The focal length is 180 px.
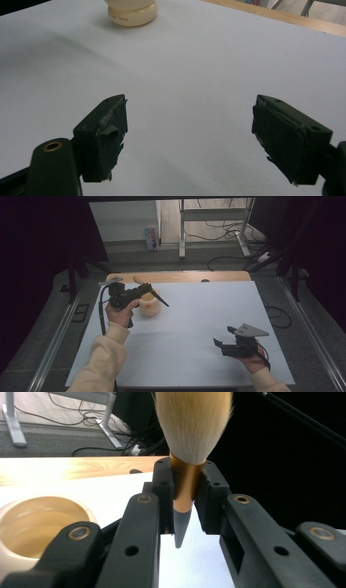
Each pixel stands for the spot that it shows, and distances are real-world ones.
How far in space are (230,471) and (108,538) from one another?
1.35 m

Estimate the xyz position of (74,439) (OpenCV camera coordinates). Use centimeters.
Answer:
(-89.2, -45.3, 158.2)

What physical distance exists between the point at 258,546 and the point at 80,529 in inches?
2.38

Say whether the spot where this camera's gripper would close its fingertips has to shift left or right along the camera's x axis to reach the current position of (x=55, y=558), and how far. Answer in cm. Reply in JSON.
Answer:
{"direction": "left", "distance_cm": 3.9}

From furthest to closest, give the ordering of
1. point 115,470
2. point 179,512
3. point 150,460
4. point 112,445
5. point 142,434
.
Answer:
point 142,434 → point 112,445 → point 150,460 → point 115,470 → point 179,512

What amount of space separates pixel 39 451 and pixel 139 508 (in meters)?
1.59

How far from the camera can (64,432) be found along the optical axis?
1.60 meters

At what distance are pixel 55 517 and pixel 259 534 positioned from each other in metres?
0.24

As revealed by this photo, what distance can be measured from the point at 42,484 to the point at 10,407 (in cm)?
151.4

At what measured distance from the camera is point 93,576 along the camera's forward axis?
5.7 cm

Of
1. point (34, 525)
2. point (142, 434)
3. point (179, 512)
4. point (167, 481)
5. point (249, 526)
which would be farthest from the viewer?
point (142, 434)

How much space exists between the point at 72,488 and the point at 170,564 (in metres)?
0.24

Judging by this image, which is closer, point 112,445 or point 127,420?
point 112,445

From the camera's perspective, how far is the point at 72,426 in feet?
5.68

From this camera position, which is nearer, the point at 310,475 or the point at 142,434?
the point at 310,475

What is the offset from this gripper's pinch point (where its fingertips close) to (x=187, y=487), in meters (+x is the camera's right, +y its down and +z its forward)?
(0.004, 0.003, -0.004)

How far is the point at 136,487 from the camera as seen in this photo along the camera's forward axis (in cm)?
44.7

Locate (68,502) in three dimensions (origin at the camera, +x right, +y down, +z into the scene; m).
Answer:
(-0.130, 0.014, 0.218)

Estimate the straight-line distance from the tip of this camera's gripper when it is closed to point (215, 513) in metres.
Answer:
0.03

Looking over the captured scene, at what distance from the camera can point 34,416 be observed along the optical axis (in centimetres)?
156.1

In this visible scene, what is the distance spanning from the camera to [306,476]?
1067mm

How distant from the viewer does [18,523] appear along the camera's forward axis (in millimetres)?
195

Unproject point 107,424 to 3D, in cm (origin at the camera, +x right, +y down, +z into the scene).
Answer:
(-71.7, -70.9, 192.3)

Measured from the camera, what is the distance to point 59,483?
0.34m

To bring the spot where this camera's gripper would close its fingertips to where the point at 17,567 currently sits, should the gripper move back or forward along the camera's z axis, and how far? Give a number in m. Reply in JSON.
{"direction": "forward", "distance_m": 0.040}

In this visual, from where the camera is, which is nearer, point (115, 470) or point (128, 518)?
point (128, 518)

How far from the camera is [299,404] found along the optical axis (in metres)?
1.02
